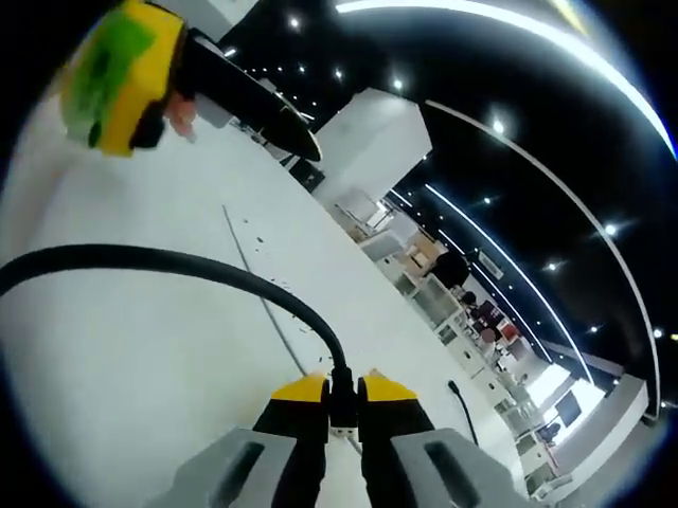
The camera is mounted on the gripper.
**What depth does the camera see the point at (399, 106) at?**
7.6 feet

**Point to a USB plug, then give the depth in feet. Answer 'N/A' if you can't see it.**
(342, 407), 0.3 feet

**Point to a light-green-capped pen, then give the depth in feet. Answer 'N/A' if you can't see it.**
N/A

